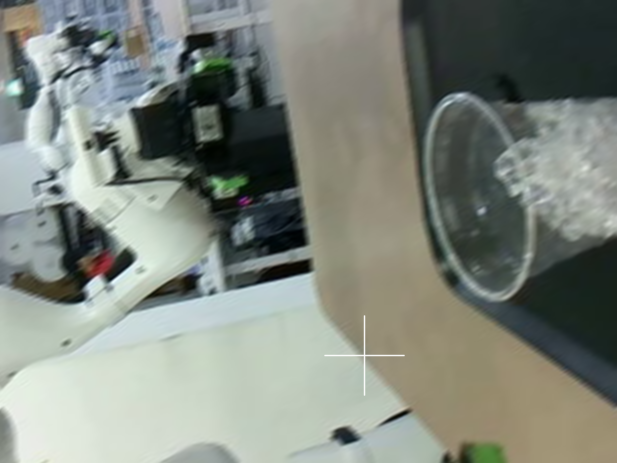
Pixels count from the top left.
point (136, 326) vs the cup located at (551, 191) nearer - the cup located at (551, 191)
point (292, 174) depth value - 280 cm
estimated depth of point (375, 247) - 77 cm
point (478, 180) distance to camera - 35 cm
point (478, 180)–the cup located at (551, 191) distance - 7 cm
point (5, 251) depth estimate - 552 cm
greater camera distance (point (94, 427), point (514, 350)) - point (94, 427)
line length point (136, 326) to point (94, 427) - 31 cm
